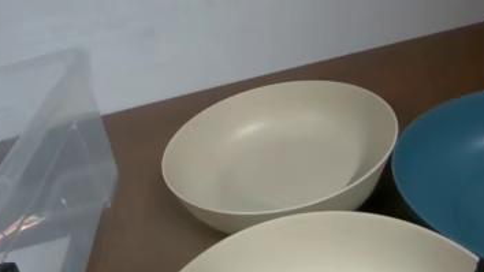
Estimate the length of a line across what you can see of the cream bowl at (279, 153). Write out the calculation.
True size ~ 19.8 cm
Opposite edges: (163, 174), (397, 131)
Size in pixels = sqrt((397 - 163)**2 + (174 - 131)**2) = 238 px
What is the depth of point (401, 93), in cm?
49.7
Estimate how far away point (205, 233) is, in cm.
37.1
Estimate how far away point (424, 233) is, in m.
0.252
